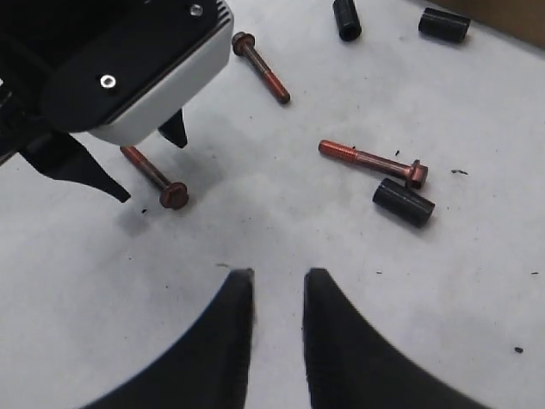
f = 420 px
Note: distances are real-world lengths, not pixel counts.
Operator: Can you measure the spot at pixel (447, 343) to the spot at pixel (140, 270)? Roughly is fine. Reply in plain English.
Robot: A string stretched from the spot at pixel (447, 343) to the spot at pixel (140, 270) would measure 0.19 m.
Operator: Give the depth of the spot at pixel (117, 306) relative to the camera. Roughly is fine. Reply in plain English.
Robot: The depth at the spot at pixel (117, 306) is 0.28 m.
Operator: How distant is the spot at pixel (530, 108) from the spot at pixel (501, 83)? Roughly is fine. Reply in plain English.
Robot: Straight-line distance, the spot at pixel (501, 83) to the spot at pixel (530, 108): 0.03 m.
